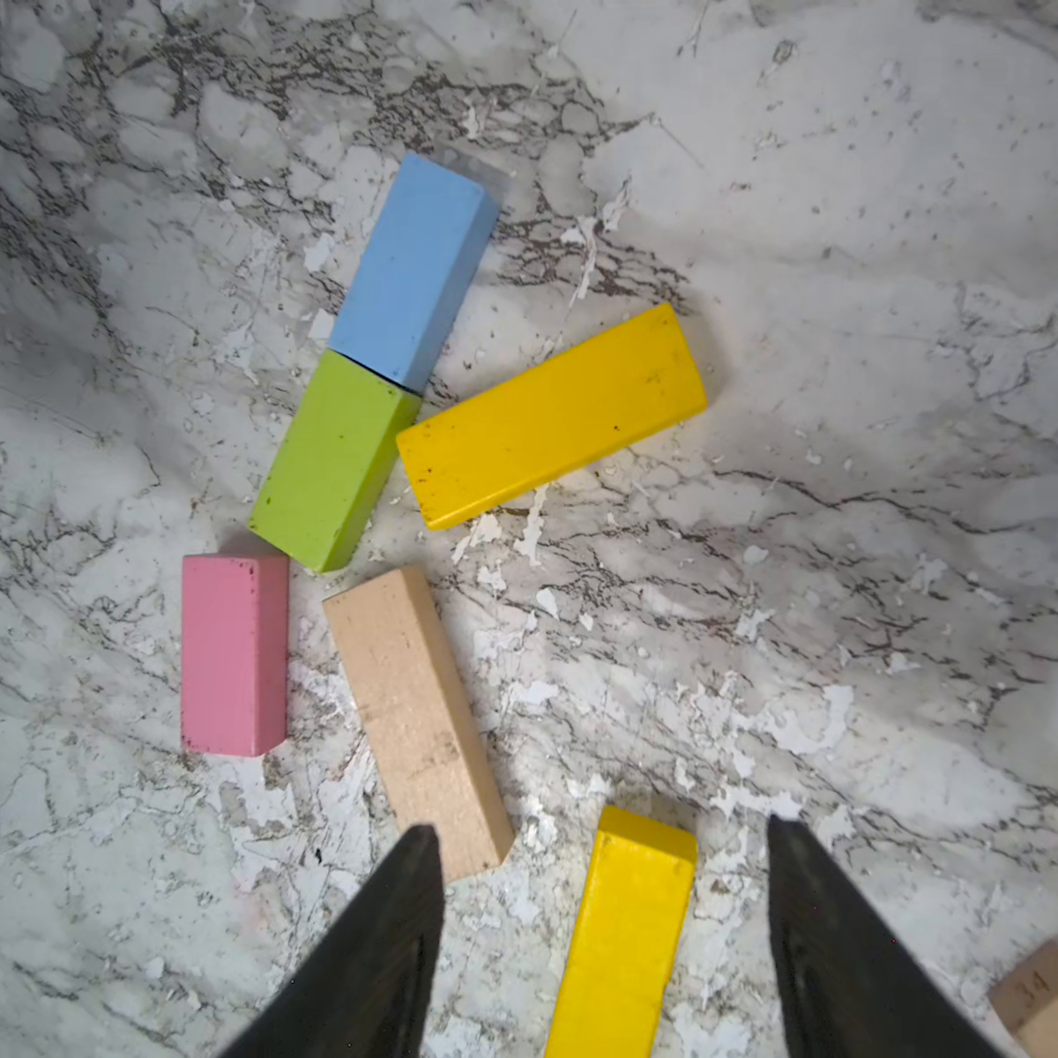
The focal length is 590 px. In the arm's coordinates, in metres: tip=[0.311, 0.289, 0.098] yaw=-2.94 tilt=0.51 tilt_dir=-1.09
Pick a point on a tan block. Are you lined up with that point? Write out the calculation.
Tan block: at (387, 629)
Where the gripper would land: (635, 705)
Gap right in the image ~ -0.076 m
Gap up in the image ~ 0.021 m
Image right, in the arm's axes = (cos(yaw), sin(yaw)) = (cos(-2.94), sin(-2.94)) = (-0.980, -0.200)
Image up, in the arm's axes = (-sin(yaw), cos(yaw)) = (0.200, -0.980)
Move = gap right * image right + gap up * image up = -0.076 * (-0.980, -0.200) + 0.021 * (0.200, -0.980) = (0.079, -0.005) m
Goal = tip + move = (0.311, 0.289) + (0.079, -0.005) = (0.390, 0.284) m
Length of the move = sqrt(0.079**2 + (-0.005)**2) = 0.079 m
Lined up (within 0.02 m)? 0.079 >= 0.02, so no
